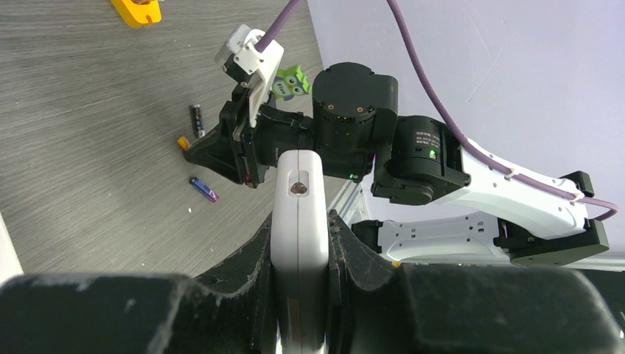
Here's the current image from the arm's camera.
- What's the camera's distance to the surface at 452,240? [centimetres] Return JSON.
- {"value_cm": 48}
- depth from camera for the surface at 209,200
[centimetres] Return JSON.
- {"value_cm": 41}
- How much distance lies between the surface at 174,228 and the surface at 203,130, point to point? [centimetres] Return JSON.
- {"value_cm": 13}
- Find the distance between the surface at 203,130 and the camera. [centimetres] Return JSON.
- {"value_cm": 40}
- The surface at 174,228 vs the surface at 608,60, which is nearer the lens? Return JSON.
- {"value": "surface at 174,228"}
